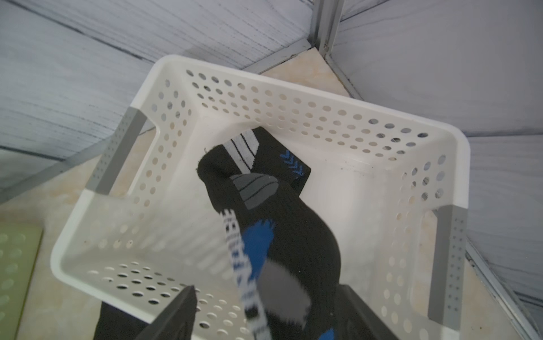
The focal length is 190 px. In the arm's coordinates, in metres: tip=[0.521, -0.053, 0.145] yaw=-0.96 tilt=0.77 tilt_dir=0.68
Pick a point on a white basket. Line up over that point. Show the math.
White basket: pixel (293, 88)
Where the gripper would land: (272, 277)
Gap right in the picture ≈ 0.020 m
Gap up in the picture ≈ 0.149 m
Picture right, in the arm's axes = (cos(yaw), sin(yaw)) = (cos(-0.96), sin(-0.96)) = (0.574, -0.819)
Picture up, in the arm's axes = (-sin(yaw), cos(yaw)) = (0.819, 0.574)
Move = gap right · picture right + gap up · picture up = 0.020 · (0.574, -0.819) + 0.149 · (0.819, 0.574) = (0.134, 0.069) m
Target = tip + move = (0.521, -0.053) + (0.134, 0.069) = (0.655, 0.016) m
Length of the move = √(0.134² + 0.069²) = 0.151 m
Lined up to begin with (within 0.02 m)? 0.151 ≥ 0.02, so no
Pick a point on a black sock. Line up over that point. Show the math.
Black sock: pixel (282, 223)
Where the gripper would land: (272, 277)
Gap right in the picture ≈ 0.008 m
Gap up in the picture ≈ 0.036 m
Picture right, in the arm's axes = (cos(yaw), sin(yaw)) = (cos(-0.96), sin(-0.96)) = (0.574, -0.819)
Picture up, in the arm's axes = (-sin(yaw), cos(yaw)) = (0.819, 0.574)
Move = gap right · picture right + gap up · picture up = 0.008 · (0.574, -0.819) + 0.036 · (0.819, 0.574) = (0.034, 0.014) m
Target = tip + move = (0.521, -0.053) + (0.034, 0.014) = (0.555, -0.039) m
Length of the move = √(0.034² + 0.014²) = 0.037 m
Lined up to begin with (within 0.02 m)? 0.037 ≥ 0.02, so no
